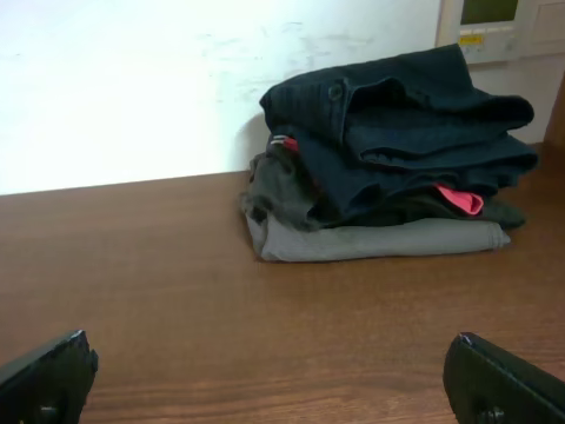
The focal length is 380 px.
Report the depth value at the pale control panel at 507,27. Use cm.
57.0 cm
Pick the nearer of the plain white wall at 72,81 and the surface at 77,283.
The surface at 77,283
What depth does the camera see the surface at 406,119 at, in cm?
38.1 cm
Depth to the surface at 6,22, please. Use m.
0.485 m
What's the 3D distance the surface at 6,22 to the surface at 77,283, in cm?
36.8 cm
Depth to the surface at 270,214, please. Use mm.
412 mm
